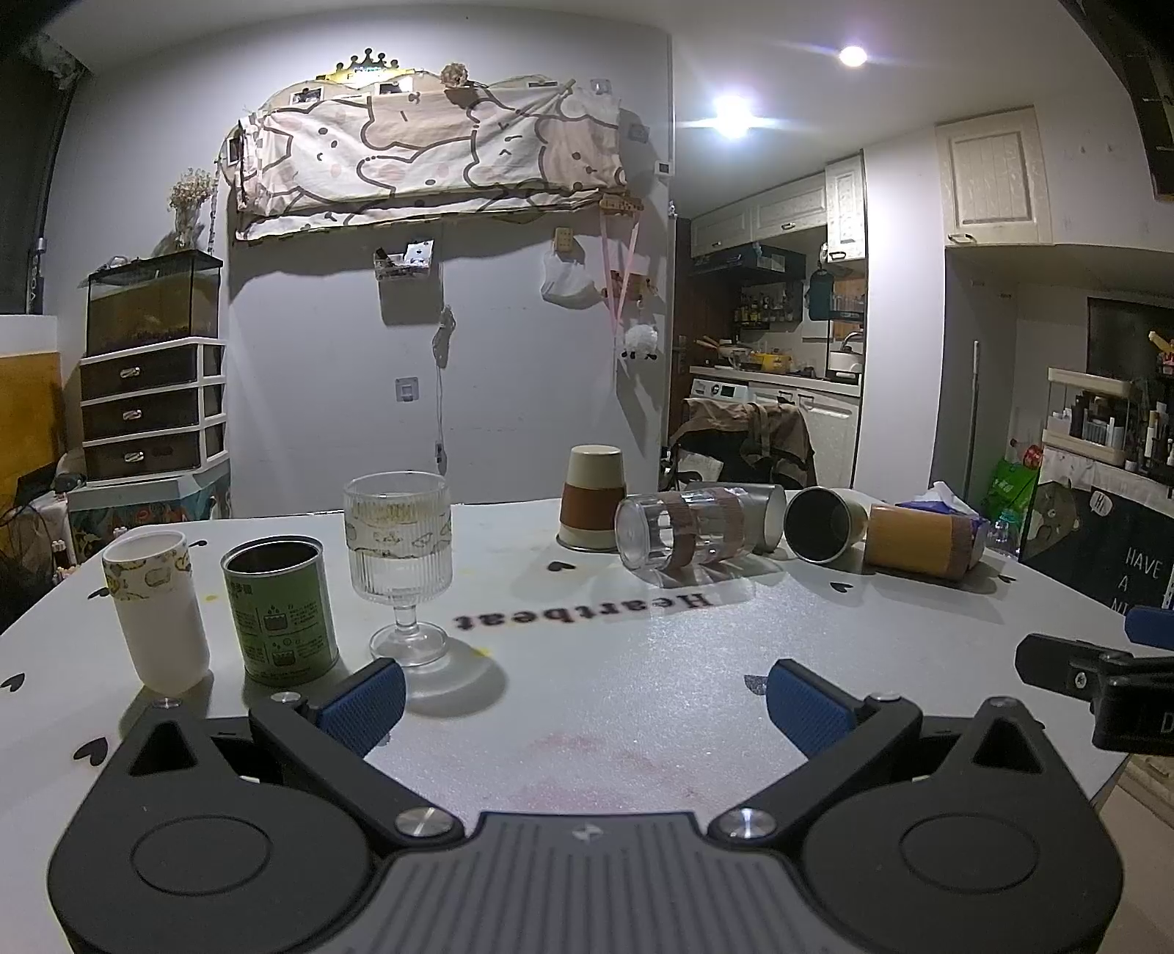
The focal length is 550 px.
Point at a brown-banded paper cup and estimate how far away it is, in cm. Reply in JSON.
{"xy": [593, 492], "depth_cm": 57.0}
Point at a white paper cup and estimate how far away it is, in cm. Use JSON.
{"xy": [148, 568], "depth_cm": 25.1}
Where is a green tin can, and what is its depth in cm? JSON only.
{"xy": [275, 577], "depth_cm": 29.7}
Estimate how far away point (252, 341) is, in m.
1.062
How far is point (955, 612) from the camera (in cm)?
43.8
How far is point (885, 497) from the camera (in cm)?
191.3
